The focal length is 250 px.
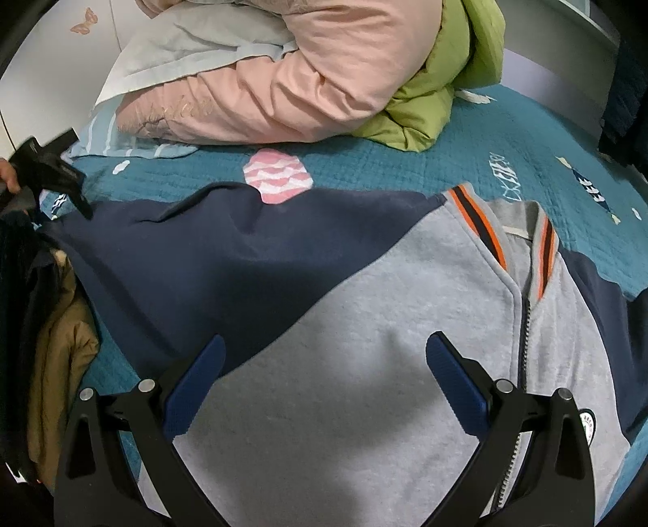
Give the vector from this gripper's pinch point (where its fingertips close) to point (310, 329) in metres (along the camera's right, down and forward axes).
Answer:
(-0.008, 0.003, 0.019)

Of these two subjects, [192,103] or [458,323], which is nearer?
[458,323]

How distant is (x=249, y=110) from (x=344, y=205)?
14.3cm

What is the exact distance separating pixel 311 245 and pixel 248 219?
0.057 m

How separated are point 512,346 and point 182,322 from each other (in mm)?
233

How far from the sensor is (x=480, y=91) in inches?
15.63

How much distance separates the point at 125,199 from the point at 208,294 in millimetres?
238

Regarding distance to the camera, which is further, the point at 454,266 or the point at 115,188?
the point at 115,188

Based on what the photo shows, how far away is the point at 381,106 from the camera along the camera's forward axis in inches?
7.44

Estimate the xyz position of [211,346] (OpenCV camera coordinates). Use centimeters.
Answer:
(-4.9, 3.6, 9.7)

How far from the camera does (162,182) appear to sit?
0.845 ft

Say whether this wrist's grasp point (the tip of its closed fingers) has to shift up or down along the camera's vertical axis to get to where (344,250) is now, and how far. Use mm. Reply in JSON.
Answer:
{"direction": "up", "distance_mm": 47}

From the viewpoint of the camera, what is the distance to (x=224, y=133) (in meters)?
0.240

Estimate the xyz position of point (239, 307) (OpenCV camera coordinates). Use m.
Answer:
(-0.055, 0.028, 0.156)

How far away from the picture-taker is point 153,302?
154 mm

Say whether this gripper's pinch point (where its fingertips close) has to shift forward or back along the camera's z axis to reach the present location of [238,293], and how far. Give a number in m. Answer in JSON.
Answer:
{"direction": "forward", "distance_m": 0.031}

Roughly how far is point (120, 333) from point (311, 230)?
0.610 feet

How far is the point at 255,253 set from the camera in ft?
0.572

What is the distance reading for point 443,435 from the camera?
0.110 meters

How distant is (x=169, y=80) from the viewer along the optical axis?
206 mm

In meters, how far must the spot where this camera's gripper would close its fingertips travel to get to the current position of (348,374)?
0.030

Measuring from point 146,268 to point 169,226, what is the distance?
49 mm

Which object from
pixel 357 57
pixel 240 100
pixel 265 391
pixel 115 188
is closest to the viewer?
pixel 265 391

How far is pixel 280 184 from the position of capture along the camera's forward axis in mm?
233

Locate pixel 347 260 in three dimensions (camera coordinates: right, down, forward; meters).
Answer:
(0.017, -0.003, 0.173)

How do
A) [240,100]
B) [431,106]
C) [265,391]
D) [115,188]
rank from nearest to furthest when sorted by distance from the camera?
[265,391]
[240,100]
[431,106]
[115,188]

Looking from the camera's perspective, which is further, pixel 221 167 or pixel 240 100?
pixel 221 167
